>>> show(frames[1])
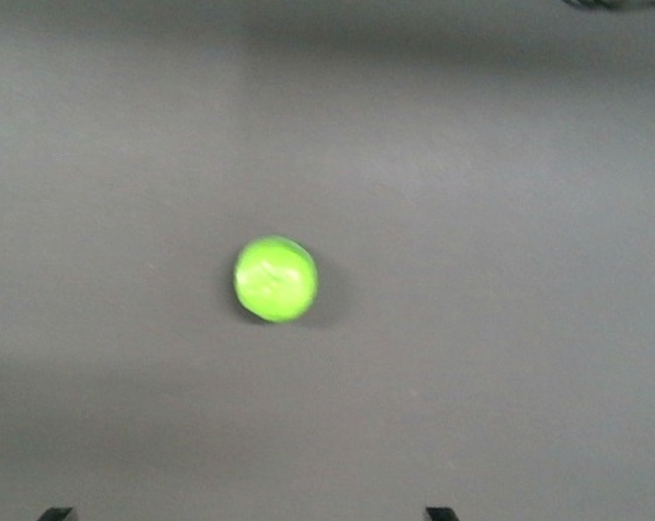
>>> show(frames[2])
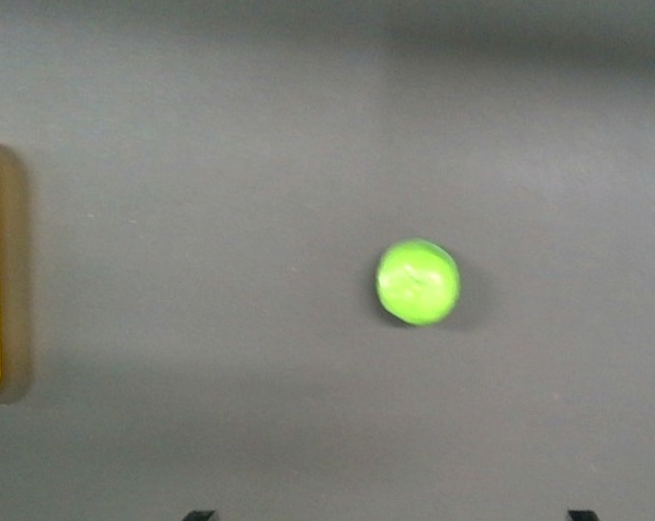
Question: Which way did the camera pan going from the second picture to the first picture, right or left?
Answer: right

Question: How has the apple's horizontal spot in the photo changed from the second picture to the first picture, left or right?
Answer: left

